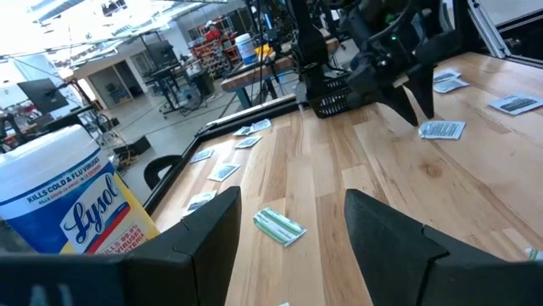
finger-to-green-white strip packet gap = 0.268 m
